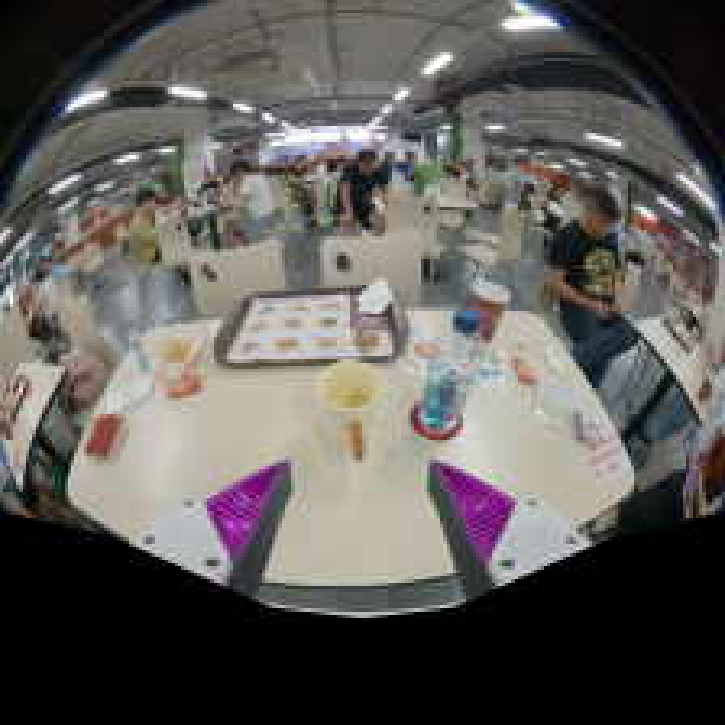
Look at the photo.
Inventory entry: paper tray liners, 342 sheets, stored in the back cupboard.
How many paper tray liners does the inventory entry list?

342 sheets

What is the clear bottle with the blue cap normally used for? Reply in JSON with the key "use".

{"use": "holding a drink"}

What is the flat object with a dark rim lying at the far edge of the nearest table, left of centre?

It is a serving tray with a printed paper liner on it.

In the actual world, the surface at column 153, row 373 is how far from the table located at column 228, row 454 in cm? Digits only.

28.0

Would you say the surface at column 480, row 506 is behind the surface at column 302, row 279, depth-wise, from the camera's view? Answer yes or no.

No.

Determine whether the surface at column 195, row 218 or the table located at column 228, row 454 is closer to the camera.

table located at column 228, row 454

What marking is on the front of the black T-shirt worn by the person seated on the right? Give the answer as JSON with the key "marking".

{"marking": "a gold or yellow graphic design"}

Does the surface at column 380, row 425 lie farther from the camera than the yellow cup located at column 347, row 412? Answer yes or no.

Yes.

